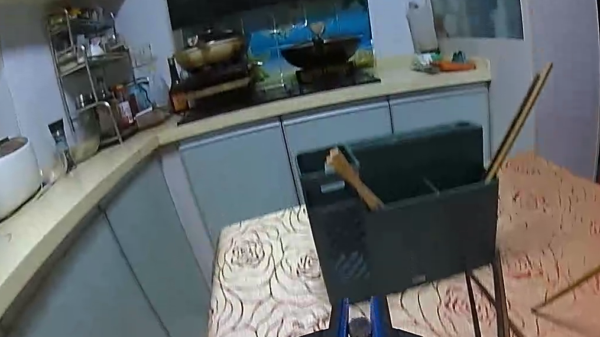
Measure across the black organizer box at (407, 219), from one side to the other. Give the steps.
Real size ≈ 17.2 cm
Opposite edges: (388, 135), (422, 282)
Apparent size = √((422 − 388)² + (282 − 135)²) = 151 px
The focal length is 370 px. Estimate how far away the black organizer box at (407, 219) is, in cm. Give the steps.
Depth = focal length × real size ÷ apparent size = 370 × 17.2 ÷ 151 = 42.1 cm
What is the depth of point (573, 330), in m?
0.310
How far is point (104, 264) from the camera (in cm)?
68.0
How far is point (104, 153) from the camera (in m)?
1.055
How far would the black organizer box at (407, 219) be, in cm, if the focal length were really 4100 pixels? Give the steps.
Depth = focal length × real size ÷ apparent size = 4100 × 17.2 ÷ 151 = 467.0 cm
